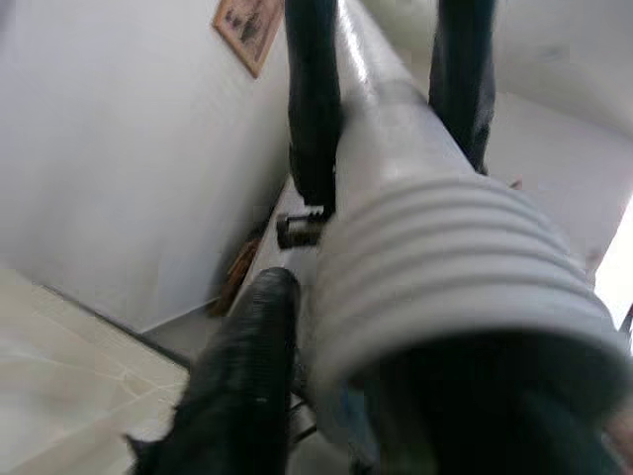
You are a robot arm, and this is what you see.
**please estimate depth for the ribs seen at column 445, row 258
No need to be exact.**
6 centimetres or so.

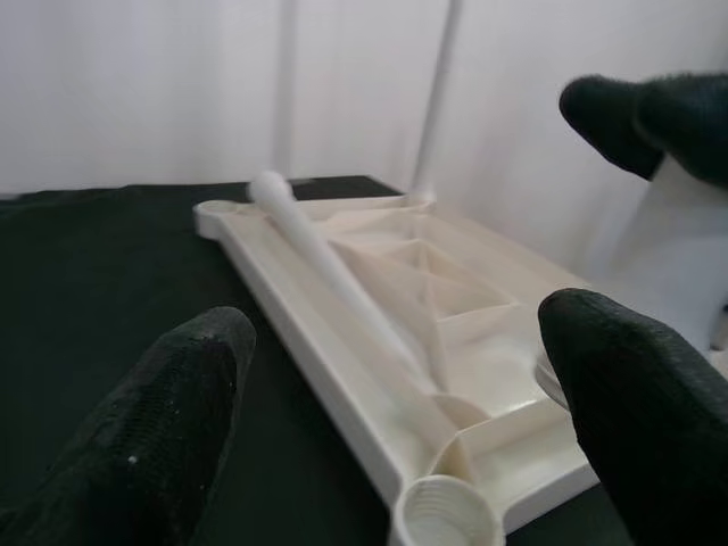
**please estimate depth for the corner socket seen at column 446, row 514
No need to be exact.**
25 centimetres or so.

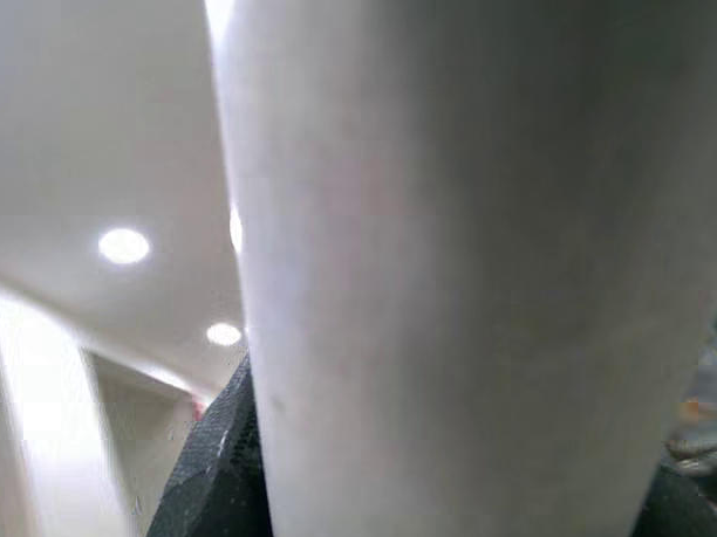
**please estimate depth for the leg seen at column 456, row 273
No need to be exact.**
4 centimetres or so.

